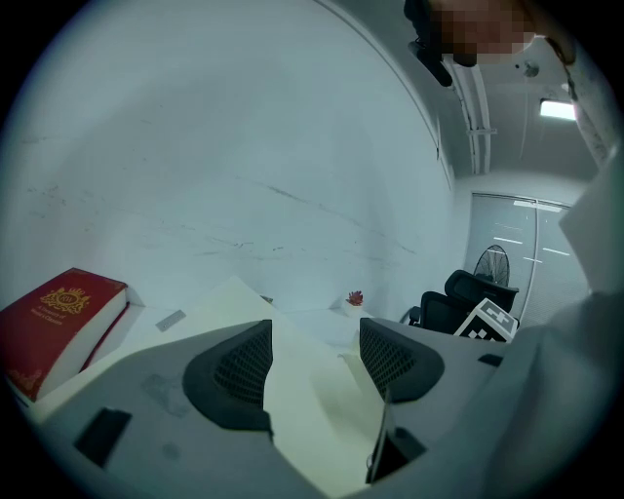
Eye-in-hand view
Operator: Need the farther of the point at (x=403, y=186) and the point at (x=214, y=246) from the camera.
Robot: The point at (x=403, y=186)
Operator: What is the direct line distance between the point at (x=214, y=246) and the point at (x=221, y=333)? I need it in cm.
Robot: 25.6 cm
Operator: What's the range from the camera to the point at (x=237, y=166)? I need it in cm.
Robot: 25.8 cm
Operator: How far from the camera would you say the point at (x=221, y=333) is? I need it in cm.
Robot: 6.2 cm
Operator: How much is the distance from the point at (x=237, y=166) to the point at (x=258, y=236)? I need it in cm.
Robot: 15.6 cm
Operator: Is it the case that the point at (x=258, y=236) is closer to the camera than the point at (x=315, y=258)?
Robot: Yes
